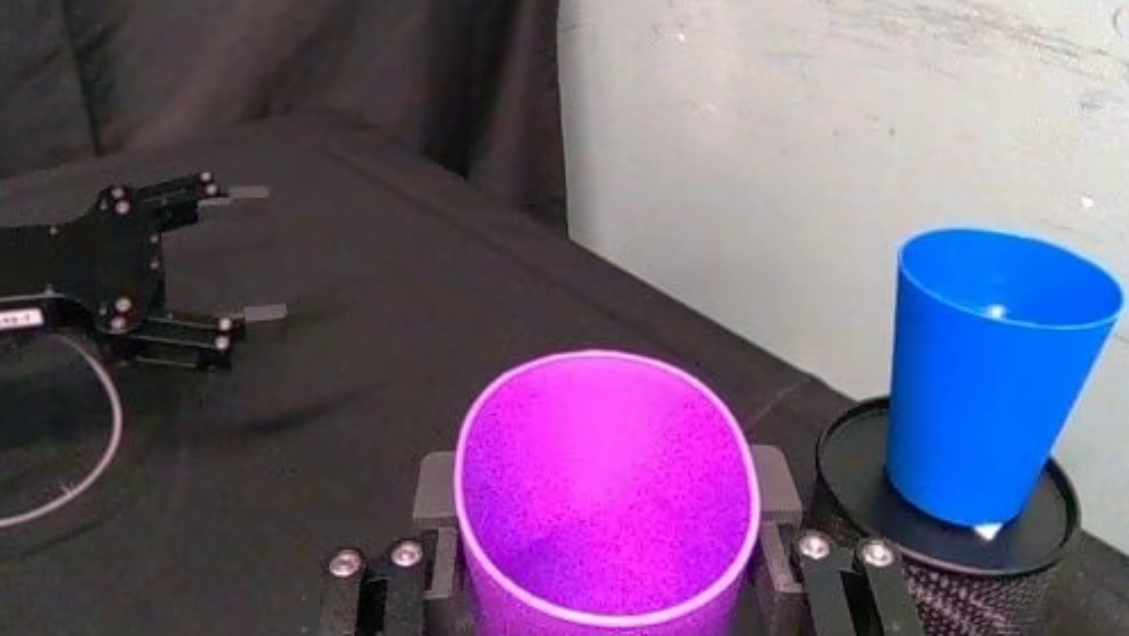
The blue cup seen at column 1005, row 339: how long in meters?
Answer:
Roughly 0.095m.
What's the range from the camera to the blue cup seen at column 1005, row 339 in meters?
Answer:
Roughly 0.247m.
